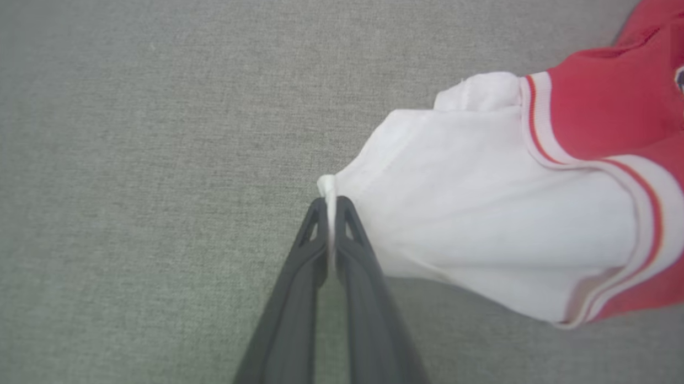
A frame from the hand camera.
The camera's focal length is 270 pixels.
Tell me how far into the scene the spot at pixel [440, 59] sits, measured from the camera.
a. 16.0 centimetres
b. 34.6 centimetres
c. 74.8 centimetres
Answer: a
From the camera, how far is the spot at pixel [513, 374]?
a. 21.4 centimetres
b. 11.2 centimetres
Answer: b
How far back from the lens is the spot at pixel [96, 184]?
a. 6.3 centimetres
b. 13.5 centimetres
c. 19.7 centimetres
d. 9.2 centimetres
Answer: b
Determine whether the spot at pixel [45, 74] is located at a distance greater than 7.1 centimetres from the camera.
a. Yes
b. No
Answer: a
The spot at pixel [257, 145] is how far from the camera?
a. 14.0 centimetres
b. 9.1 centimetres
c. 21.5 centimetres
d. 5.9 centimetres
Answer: a
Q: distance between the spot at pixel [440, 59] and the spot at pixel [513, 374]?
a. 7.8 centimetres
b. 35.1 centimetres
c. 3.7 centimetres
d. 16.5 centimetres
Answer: d
